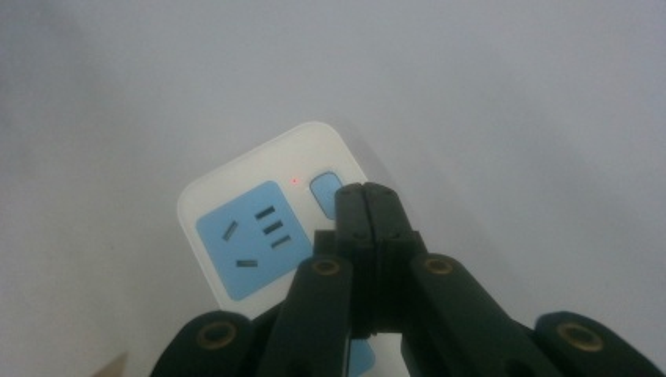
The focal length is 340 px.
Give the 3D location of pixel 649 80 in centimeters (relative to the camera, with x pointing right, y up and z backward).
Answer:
(17.0, 5.8, -18.2)

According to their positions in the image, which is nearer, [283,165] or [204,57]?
[283,165]

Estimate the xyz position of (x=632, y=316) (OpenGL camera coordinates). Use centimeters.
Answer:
(13.5, -5.8, -15.3)

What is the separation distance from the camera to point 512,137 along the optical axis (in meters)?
0.173

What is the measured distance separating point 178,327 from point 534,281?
0.161 m

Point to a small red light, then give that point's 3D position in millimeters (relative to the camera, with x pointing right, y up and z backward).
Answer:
(294,181), at (-15, 3, -134)

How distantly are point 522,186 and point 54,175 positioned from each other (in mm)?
226

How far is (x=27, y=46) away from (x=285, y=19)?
0.135 m

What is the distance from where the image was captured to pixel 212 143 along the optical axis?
6.62 inches

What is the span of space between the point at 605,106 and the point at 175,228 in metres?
0.226

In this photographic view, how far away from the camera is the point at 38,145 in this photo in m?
0.166

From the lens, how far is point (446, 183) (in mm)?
166

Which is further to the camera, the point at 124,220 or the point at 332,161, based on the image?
the point at 124,220

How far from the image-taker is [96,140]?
0.548ft

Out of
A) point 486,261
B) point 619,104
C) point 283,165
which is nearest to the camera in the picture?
point 283,165

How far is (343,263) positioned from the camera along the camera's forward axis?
0.246 ft

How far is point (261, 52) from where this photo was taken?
18.1 cm

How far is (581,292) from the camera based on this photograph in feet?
0.508

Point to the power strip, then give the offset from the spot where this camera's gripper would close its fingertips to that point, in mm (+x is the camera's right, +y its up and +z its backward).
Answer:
(236,195), offset (-46, 4, -20)
